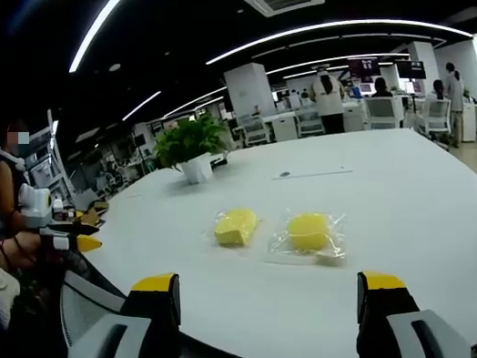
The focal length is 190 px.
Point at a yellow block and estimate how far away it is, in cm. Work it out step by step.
Location: (234, 229)
Edge pixels: (216, 226), (256, 226)
Size in pixels = 256 - 216 = 40 px
Real size ≈ 9.3 cm
Distance from the camera = focal length * real size / size in pixels = 190 * 9.3 / 40 = 44.2 cm
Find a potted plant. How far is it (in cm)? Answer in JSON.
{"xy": [184, 147], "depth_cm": 80.9}
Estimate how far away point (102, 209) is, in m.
1.010
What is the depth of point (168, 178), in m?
1.269
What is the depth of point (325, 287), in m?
0.259
